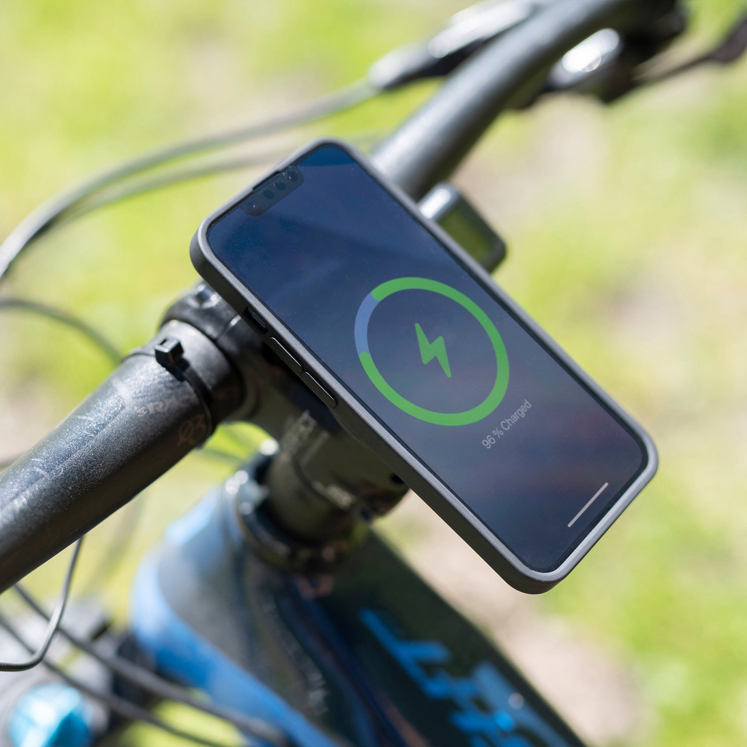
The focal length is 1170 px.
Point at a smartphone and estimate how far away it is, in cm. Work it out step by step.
Pixel: (426, 361)
Edges: (246, 189), (601, 533)
Apparent size = √((601 - 246)² + (533 - 189)²) = 494 px
Real size ≈ 14.3 cm
Depth = focal length × real size / apparent size = 1170 × 14.3 / 494 = 33.9 cm
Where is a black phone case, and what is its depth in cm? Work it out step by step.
Pixel: (380, 433)
Edges: (223, 205), (585, 553)
Apparent size = √((585 - 223)² + (553 - 205)²) = 502 px
Real size ≈ 14.0 cm
Depth = focal length × real size / apparent size = 1170 × 14.0 / 502 = 32.6 cm
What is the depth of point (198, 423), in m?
0.338
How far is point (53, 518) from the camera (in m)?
0.312
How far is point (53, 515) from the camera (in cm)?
31.1
